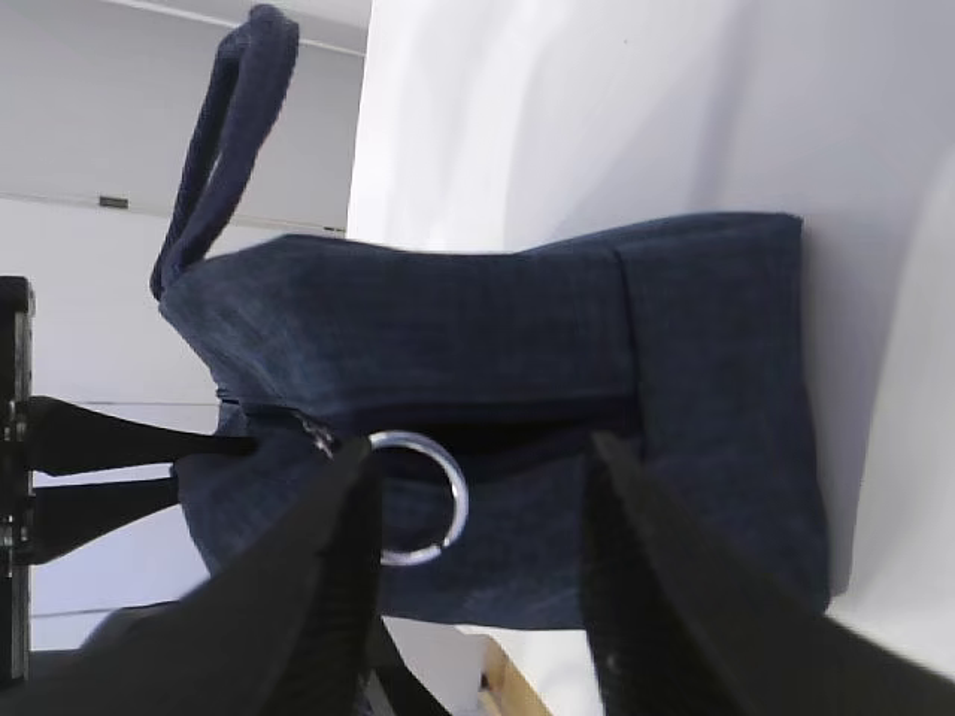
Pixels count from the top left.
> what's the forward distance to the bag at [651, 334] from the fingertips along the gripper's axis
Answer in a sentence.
Along where the gripper points, the separation between its tips and the bag at [651, 334] is 3 in.
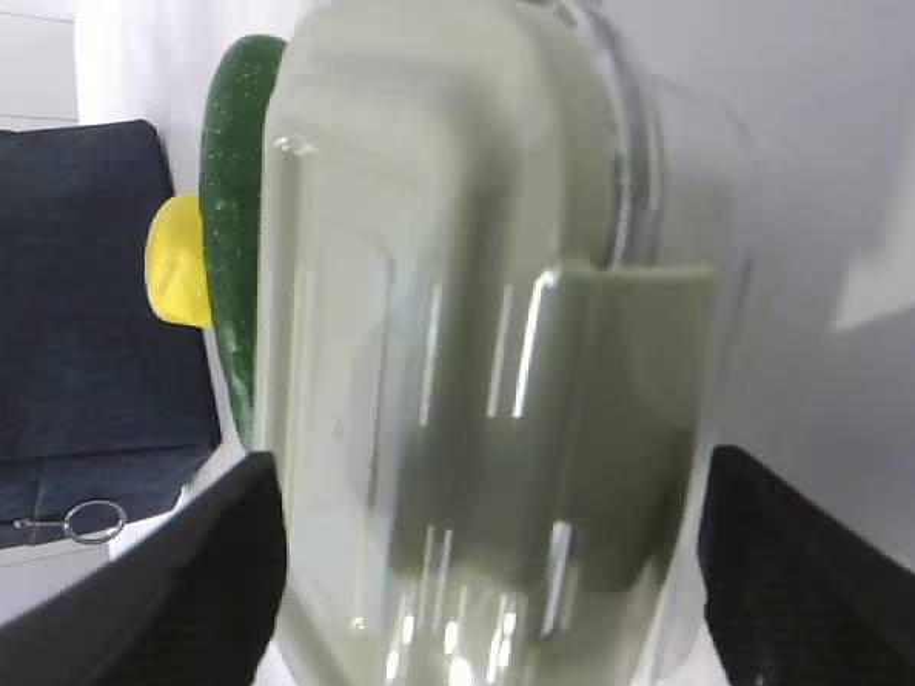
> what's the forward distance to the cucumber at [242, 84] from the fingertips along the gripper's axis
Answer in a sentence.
Along where the gripper points, the separation between its tips and the cucumber at [242, 84] is 7 in.
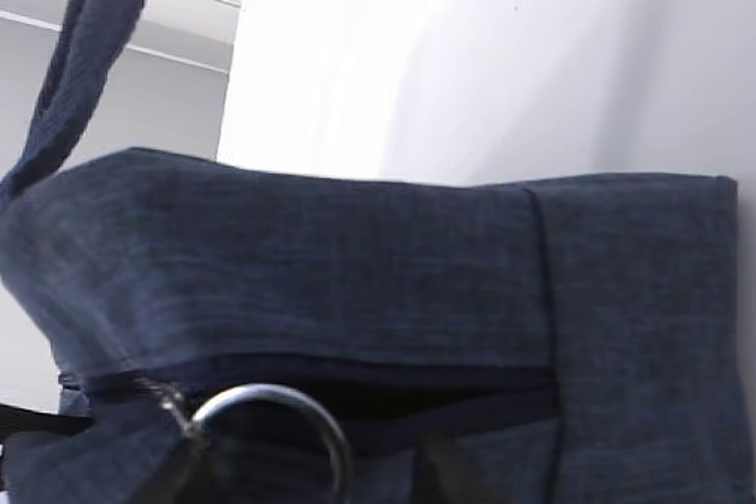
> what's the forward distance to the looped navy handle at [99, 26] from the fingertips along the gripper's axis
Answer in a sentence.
Along where the gripper points, the separation between its tips and the looped navy handle at [99, 26] is 4 in.
